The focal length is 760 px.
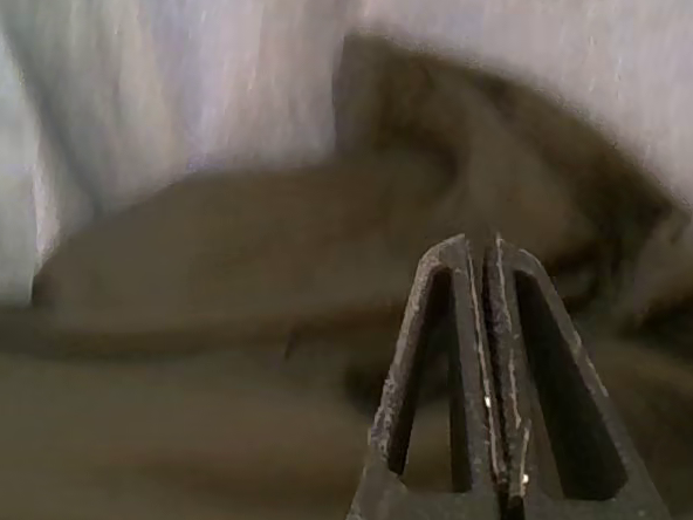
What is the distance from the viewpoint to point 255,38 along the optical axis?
0.22 metres

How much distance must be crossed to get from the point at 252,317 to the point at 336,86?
0.233 feet

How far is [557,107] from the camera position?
0.657 feet

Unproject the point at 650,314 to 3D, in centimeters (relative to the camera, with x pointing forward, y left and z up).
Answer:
(18.5, -7.7, -1.4)

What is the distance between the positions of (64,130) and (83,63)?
2.1 cm

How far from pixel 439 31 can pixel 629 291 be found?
0.294ft

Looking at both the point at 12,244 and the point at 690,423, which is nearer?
the point at 690,423

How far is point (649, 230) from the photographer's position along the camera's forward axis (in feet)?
0.62

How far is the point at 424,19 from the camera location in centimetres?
21.4

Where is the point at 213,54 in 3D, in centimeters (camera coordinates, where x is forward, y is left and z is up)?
(22.4, 3.8, 5.9)

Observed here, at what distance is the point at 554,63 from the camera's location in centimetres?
20.5

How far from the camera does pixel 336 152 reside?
0.22 metres

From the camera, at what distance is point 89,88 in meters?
0.24

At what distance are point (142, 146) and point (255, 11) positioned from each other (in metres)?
0.06

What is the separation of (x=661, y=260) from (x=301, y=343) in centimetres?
9.6

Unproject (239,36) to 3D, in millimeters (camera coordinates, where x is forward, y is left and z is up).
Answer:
(221, 30, 63)

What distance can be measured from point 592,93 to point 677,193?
0.04m

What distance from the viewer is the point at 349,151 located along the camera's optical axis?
21.0 cm

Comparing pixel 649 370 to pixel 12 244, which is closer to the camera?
pixel 649 370

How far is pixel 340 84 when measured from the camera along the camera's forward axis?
217 mm
